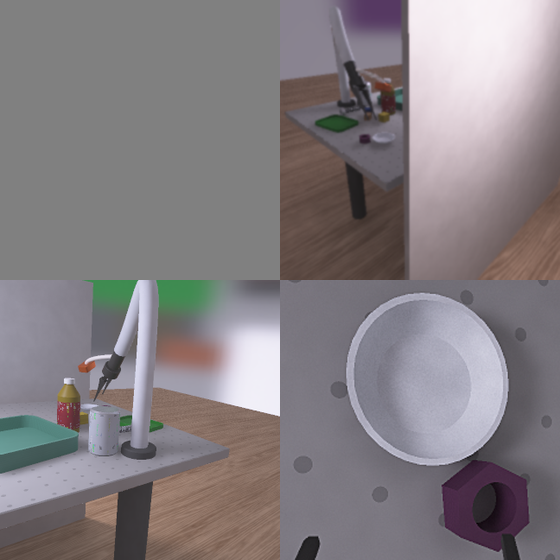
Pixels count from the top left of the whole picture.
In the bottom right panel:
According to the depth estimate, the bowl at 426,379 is 6.7 in from the camera.
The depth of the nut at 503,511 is 6.8 in.
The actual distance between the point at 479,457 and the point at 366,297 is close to 3.8 in.
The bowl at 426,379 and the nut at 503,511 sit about 3.1 in from each other.
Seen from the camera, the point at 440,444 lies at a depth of 6.6 in.
